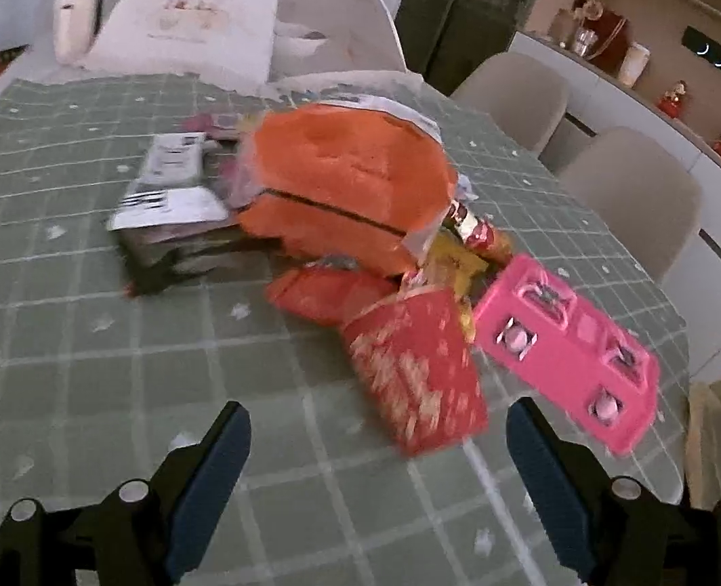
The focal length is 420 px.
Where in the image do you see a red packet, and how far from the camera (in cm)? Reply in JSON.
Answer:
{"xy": [415, 373], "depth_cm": 19.8}

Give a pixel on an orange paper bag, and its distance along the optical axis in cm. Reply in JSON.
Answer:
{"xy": [347, 177], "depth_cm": 26.8}

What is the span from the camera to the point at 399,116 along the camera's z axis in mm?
250

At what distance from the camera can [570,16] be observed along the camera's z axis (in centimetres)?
119.7

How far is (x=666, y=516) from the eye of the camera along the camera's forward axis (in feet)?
0.188

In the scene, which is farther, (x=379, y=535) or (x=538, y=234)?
(x=538, y=234)

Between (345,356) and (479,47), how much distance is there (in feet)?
5.466

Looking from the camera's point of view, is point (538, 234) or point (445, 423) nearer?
point (445, 423)

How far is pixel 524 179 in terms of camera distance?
55.8 cm

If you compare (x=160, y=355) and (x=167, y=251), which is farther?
(x=167, y=251)

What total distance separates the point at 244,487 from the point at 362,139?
0.218 meters

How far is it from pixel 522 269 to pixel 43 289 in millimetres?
351

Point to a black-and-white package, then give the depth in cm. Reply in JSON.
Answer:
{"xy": [171, 197], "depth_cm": 26.2}

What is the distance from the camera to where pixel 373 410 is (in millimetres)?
233

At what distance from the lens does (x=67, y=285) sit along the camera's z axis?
0.226 m

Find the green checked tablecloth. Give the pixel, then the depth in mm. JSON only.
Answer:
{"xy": [43, 360], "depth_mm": 187}

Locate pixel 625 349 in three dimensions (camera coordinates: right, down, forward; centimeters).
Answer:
(21.1, 4.4, 28.3)

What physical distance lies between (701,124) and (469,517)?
1498 mm

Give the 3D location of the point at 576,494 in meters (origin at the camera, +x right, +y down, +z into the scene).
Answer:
(0.044, 0.042, 0.070)

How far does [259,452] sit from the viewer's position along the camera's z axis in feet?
0.645

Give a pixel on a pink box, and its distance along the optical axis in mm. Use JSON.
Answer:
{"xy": [571, 346], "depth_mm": 276}

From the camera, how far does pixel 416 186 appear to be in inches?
10.51
